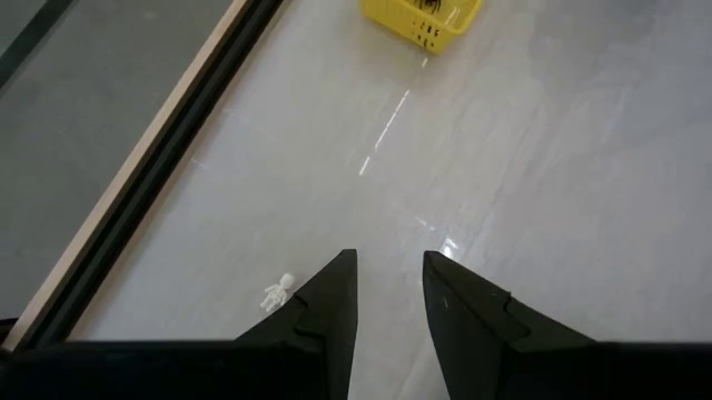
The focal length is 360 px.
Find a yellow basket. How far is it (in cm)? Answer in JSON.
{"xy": [431, 26], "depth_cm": 30.7}
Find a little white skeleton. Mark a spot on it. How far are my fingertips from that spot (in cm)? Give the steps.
Where the fingertips would meet: at (392, 266), depth: about 11.0 cm
Little white skeleton: at (278, 293), depth: about 30.2 cm
Ahead = object depth - fingertip depth = 30.2 - 11.0 = 19.2 cm
Right of the fingertips: about -7.8 cm
Down from the fingertips: about 5.6 cm
Distance = sqrt(ahead^2 + right^2 + down^2) = sqrt(19.2^2 + (-7.8)^2 + 5.6^2) = 21.5 cm
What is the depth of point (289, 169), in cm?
32.6
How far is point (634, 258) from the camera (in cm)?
32.5
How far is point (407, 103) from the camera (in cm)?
34.0
